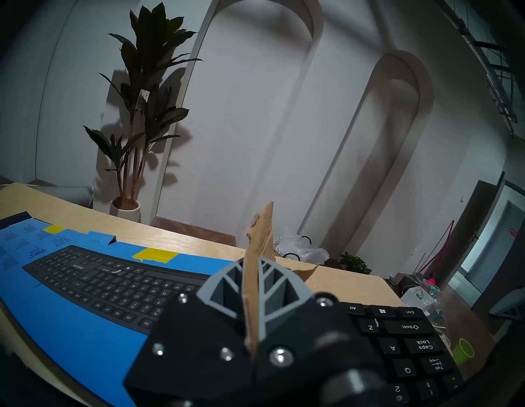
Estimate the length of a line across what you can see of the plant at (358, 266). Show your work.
Physical size ~ 33.5 cm
Endpoints: (340, 258), (370, 271)
Size in pixels = sqrt((370 - 340)**2 + (271 - 258)**2) = 33 px
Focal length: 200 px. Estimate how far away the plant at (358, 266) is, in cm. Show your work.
Depth = focal length * physical size / size in pixels = 200 * 33.5 / 33 = 203.0 cm
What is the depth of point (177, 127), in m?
1.57
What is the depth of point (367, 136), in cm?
182.8
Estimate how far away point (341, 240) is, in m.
2.28
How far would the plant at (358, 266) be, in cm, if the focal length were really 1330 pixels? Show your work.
Depth = focal length * physical size / size in pixels = 1330 * 33.5 / 33 = 1350.2 cm
